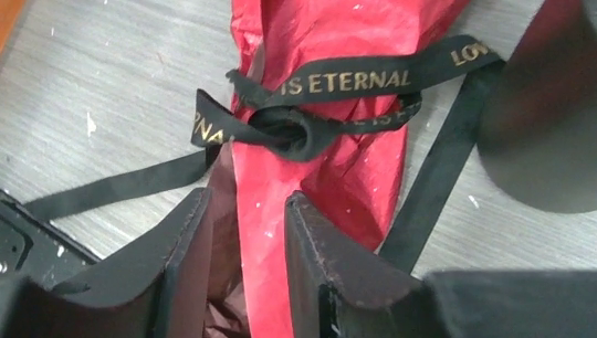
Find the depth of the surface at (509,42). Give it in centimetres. 34.2
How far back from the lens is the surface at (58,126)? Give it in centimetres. 44.8
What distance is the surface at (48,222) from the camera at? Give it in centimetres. 44.0
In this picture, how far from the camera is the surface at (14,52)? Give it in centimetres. 47.9
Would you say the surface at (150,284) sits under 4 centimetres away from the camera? No
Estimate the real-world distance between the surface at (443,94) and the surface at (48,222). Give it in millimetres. 370
